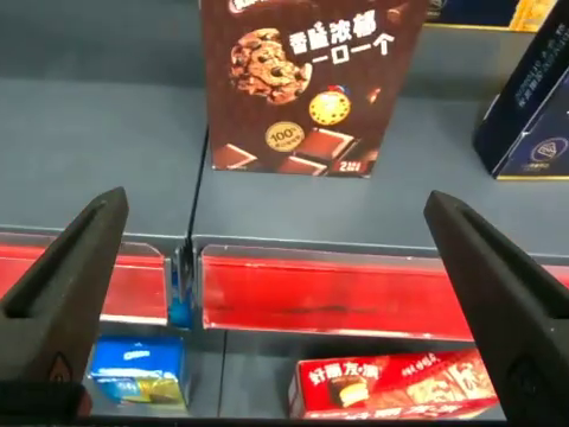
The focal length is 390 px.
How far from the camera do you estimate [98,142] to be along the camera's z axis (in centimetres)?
22.8

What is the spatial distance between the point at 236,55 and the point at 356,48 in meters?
0.05

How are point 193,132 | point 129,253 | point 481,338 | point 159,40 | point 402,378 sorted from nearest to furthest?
point 481,338
point 129,253
point 193,132
point 159,40
point 402,378

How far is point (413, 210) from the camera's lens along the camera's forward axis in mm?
215

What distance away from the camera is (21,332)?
65mm

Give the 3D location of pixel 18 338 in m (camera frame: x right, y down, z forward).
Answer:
(-0.047, 0.022, 0.064)

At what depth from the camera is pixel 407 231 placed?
20.4cm

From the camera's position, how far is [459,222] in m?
0.11

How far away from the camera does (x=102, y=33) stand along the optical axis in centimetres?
30.4

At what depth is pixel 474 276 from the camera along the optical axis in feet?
0.33

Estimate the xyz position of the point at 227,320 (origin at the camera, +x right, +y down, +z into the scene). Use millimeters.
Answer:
(-31, 57, 205)

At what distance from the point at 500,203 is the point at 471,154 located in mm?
39

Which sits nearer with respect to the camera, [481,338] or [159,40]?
[481,338]

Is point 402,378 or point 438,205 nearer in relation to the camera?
point 438,205

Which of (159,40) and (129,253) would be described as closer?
(129,253)

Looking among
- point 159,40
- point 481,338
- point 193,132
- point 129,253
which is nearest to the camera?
point 481,338

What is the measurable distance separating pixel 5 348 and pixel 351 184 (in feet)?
0.61

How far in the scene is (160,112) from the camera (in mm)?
251

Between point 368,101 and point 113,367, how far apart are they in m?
0.39

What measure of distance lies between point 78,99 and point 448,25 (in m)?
0.31

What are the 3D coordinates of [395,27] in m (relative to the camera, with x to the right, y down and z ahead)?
(0.047, -0.079, 0.169)

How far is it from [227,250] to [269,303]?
0.04 metres

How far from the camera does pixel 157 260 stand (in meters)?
0.19
